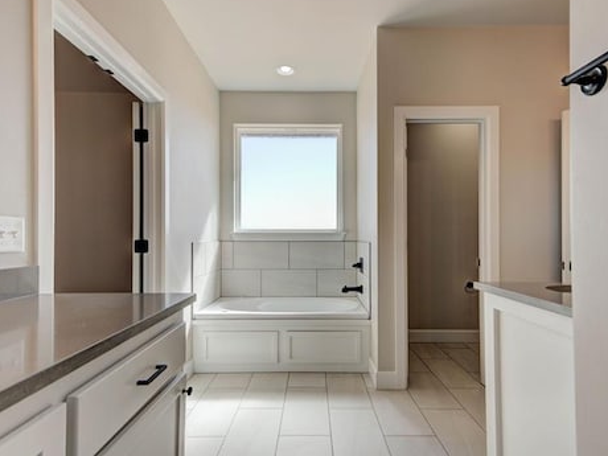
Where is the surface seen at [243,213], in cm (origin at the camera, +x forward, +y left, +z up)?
(421, 64, 15)

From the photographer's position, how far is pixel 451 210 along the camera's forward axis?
4149 mm

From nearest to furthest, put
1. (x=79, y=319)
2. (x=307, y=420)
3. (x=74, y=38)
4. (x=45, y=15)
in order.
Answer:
(x=79, y=319) → (x=45, y=15) → (x=74, y=38) → (x=307, y=420)

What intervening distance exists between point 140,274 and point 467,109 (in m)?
2.57

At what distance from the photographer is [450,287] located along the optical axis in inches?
163

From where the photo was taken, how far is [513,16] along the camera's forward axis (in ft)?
9.16

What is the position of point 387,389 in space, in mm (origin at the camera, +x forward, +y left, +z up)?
(2766, -614, -1176)

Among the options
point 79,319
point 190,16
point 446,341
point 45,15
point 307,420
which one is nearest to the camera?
point 79,319

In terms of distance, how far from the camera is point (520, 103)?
2.90m

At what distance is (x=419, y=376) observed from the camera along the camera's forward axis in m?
3.06

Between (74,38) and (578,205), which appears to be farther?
(74,38)

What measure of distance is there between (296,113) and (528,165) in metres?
2.34

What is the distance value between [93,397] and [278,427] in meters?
1.76

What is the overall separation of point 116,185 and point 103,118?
54 centimetres

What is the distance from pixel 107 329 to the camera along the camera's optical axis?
0.82m

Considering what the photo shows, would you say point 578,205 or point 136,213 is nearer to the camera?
point 578,205

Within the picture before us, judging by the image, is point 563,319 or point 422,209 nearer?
point 563,319

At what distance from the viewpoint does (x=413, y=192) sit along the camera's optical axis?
4180mm

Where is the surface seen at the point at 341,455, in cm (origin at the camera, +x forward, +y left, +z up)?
(190, -19, -114)

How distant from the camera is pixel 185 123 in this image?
3.08 metres

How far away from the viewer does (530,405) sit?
3.97 feet

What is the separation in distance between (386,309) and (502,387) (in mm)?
1443

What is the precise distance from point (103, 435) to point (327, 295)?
11.2 ft
